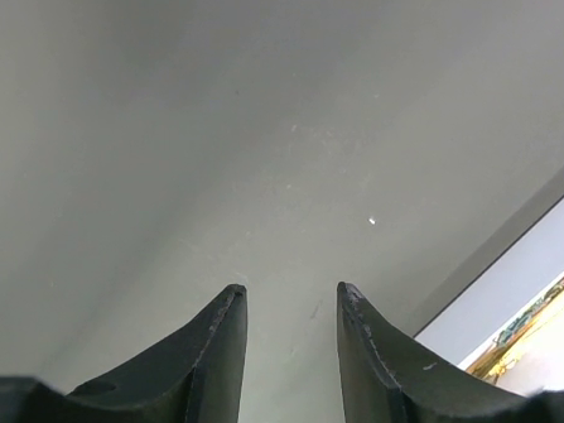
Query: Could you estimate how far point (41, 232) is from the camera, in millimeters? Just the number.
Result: 224
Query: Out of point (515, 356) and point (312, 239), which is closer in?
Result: point (312, 239)
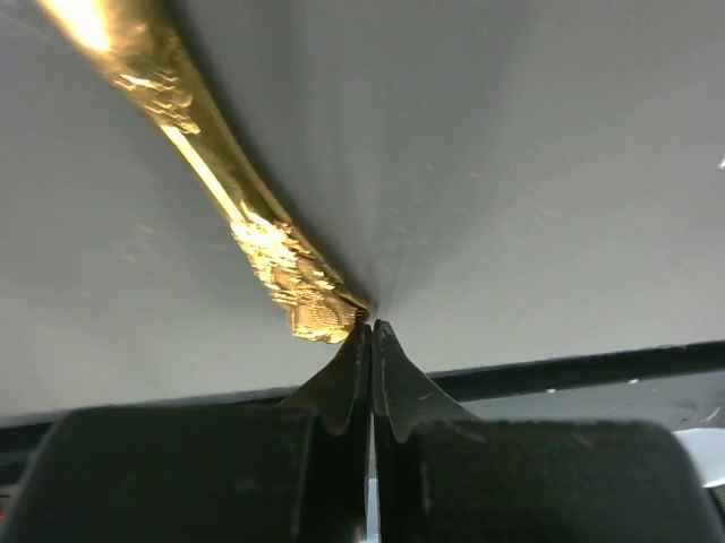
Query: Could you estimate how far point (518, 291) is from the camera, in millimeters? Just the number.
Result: 157
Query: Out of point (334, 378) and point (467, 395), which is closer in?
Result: point (334, 378)
